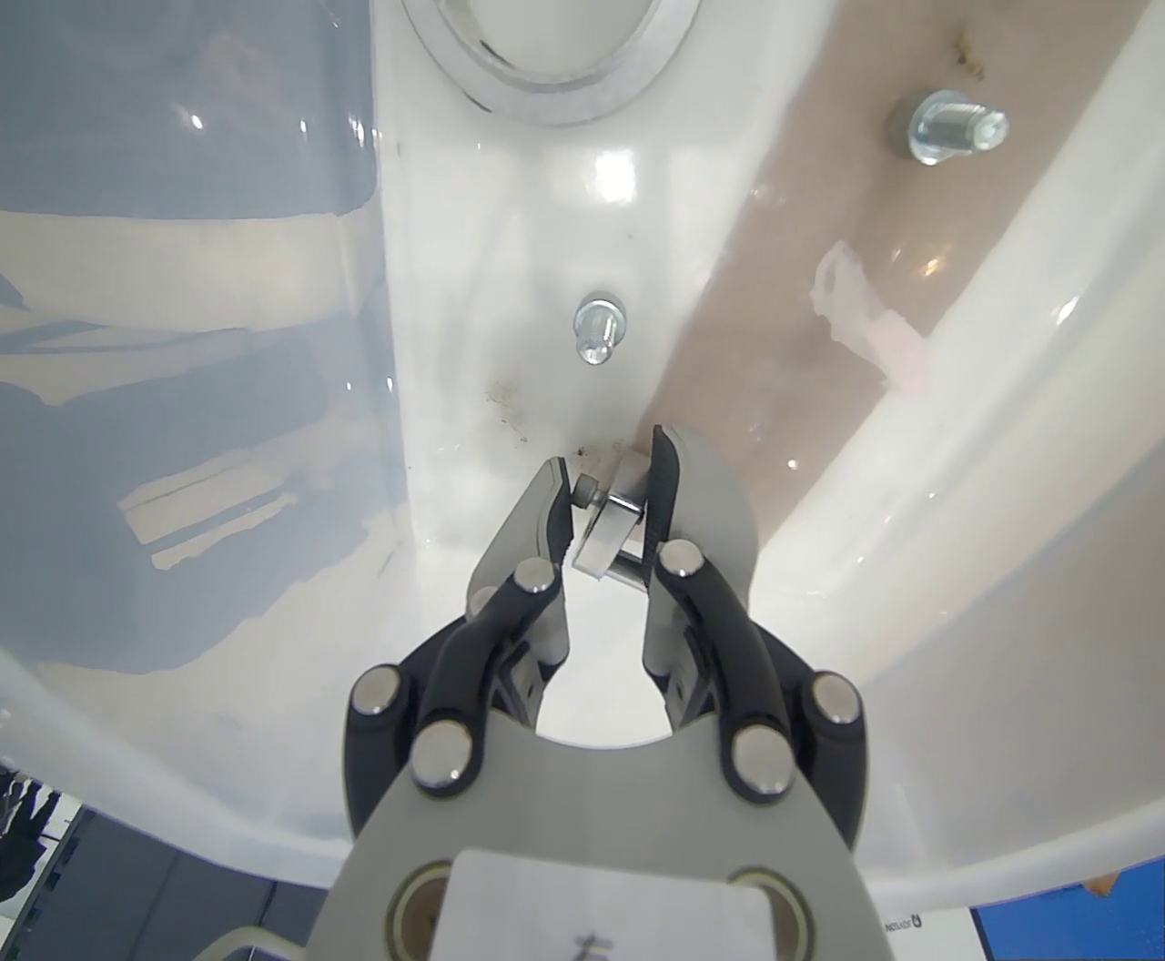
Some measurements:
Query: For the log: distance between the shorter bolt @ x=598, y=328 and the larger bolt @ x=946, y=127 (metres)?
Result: Approx. 0.078 metres
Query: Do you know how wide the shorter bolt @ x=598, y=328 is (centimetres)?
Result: Approx. 1.3 centimetres
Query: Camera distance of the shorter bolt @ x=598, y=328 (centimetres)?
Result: Approx. 11.0 centimetres
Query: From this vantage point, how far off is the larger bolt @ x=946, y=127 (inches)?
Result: Approx. 2.9 inches
